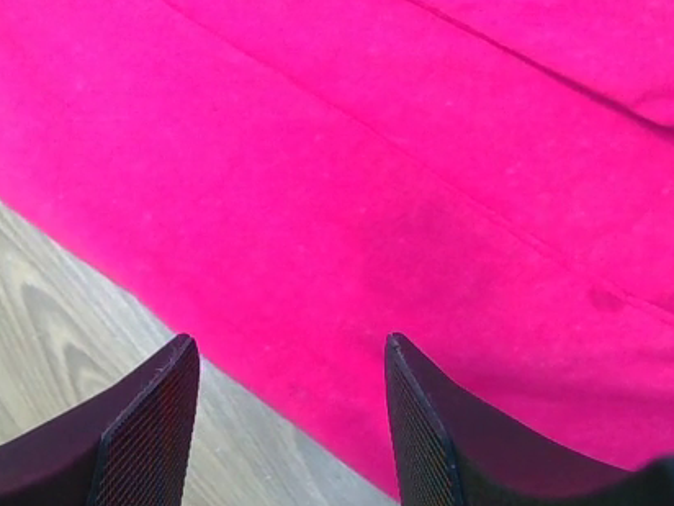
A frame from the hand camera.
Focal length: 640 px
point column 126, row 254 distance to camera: 0.269 metres
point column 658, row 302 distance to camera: 0.218 metres
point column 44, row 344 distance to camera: 0.281 metres
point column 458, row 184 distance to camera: 0.237 metres
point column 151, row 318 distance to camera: 0.269 metres
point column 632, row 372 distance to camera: 0.217 metres
